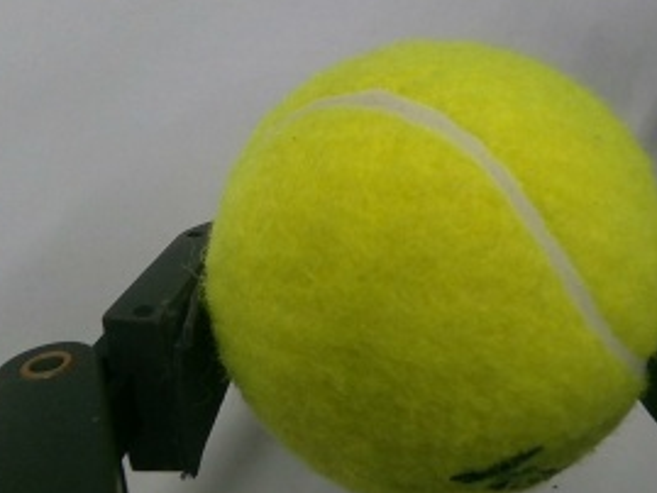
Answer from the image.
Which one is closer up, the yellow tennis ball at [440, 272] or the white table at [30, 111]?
The yellow tennis ball is the nearer one.

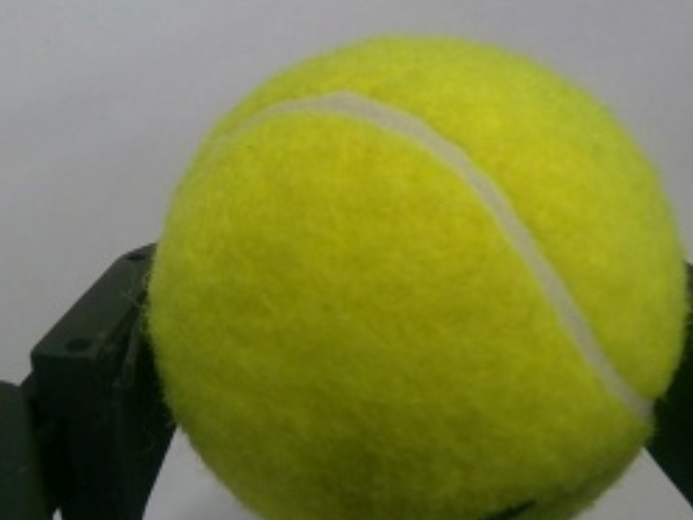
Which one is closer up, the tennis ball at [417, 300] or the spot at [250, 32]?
The tennis ball at [417, 300] is the nearer one.

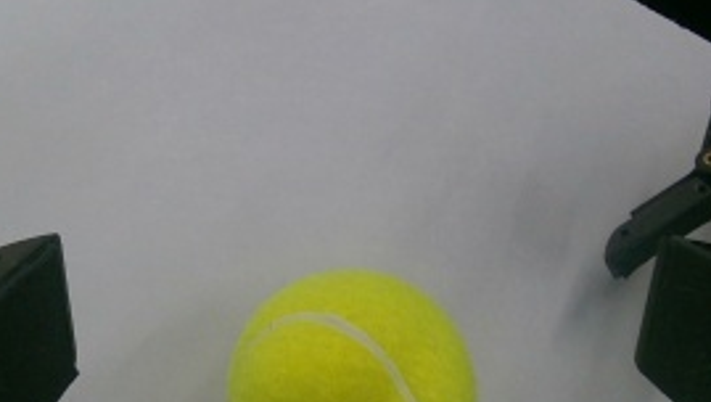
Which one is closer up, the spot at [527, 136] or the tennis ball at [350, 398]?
The tennis ball at [350, 398] is the nearer one.

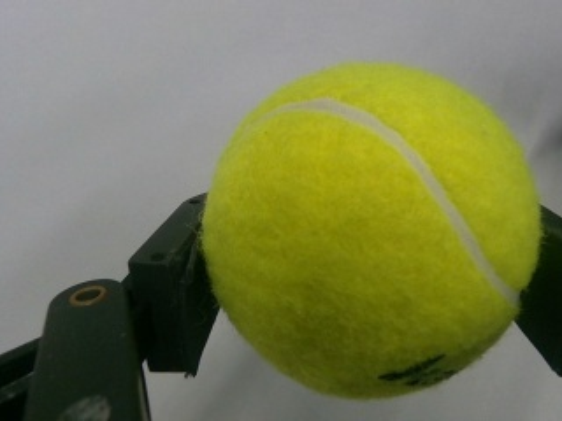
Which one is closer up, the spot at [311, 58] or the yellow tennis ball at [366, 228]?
The yellow tennis ball at [366, 228] is the nearer one.

